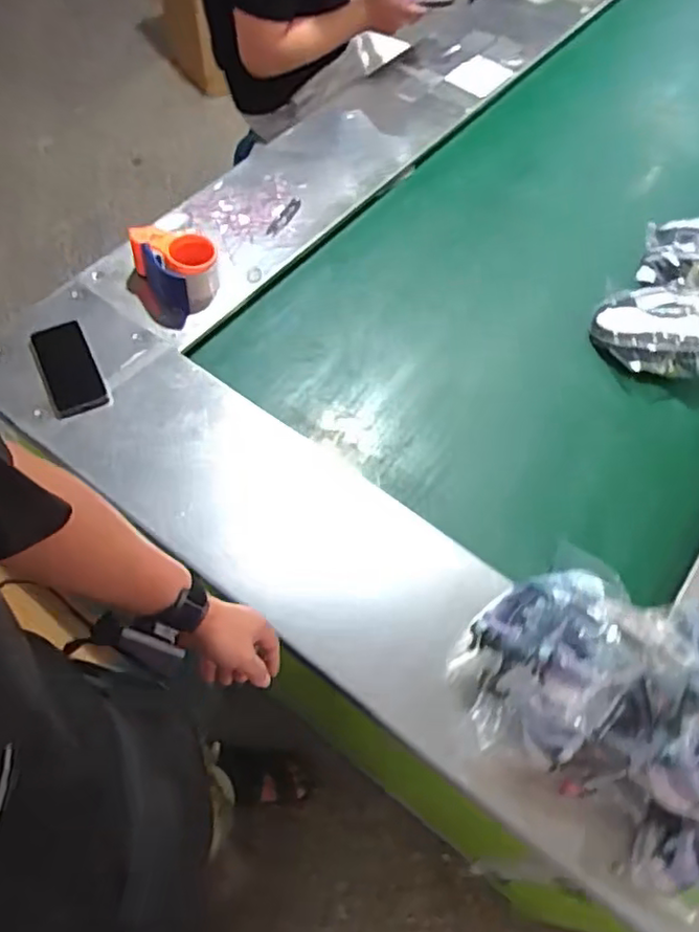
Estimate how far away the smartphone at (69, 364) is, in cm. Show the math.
Edges: (52, 326), (85, 412)
Physical size parallel to the image plane ≈ 14.1 cm
Size in pixels = sqrt((85 - 52)^2 + (412 - 326)^2) = 92 px
Focal length ≈ 660 px
Depth = focal length * physical size / size in pixels = 660 * 14.1 / 92 = 101.2 cm
